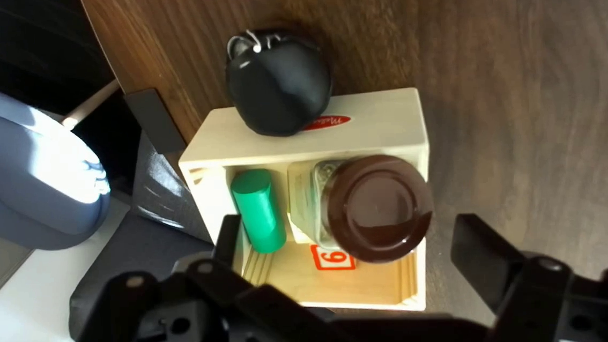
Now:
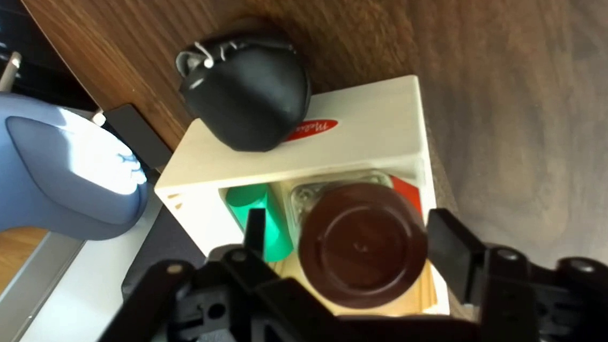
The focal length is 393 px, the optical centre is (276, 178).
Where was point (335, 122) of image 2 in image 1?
[348, 118]
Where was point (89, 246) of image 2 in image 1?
[37, 255]
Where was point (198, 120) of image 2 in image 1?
[216, 110]
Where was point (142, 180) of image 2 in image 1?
[105, 190]
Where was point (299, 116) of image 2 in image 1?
[321, 108]
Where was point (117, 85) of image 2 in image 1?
[145, 69]
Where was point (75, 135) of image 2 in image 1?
[42, 137]
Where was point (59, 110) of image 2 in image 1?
[30, 109]
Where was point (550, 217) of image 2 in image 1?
[512, 228]
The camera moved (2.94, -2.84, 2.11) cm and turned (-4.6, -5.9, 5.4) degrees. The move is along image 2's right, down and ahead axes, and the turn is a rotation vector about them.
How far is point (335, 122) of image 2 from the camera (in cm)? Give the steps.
In image 1: (348, 118)
Lens distortion: small
Without the rotation = (348, 118) rotated by (4.6, 5.9, -5.4) degrees = (385, 75)
Shift in x = 385 - 335 = 50 px
Pixels from centre = 385 - 276 = 109 px
Depth = (focal length * move right - pixels from centre * move ahead) / shift = (393 * 2.94 - 109 * 2.11) / 50 = (1155.42 - 229.99) / 50 = 925.43 / 50 = 18.5 cm
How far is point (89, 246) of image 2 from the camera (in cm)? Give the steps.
In image 1: (37, 255)
Lens distortion: small
Without the rotation = (37, 255) rotated by (4.6, 5.9, -5.4) degrees = (98, 238)
Shift in x = 98 - 89 = 9 px, too small to triangulate
Estimated depth: about 165.5 cm
